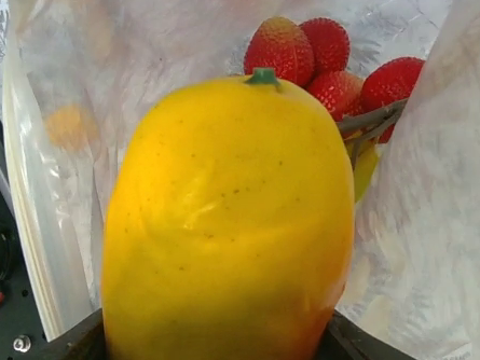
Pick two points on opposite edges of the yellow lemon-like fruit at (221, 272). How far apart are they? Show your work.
True size ≈ 5.0 cm
Edges: (104, 264), (345, 281)
Apparent size = √((345 − 104)² + (281 − 264)²) = 242 px
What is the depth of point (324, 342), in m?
0.115
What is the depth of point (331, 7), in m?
0.341
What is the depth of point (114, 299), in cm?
9.8
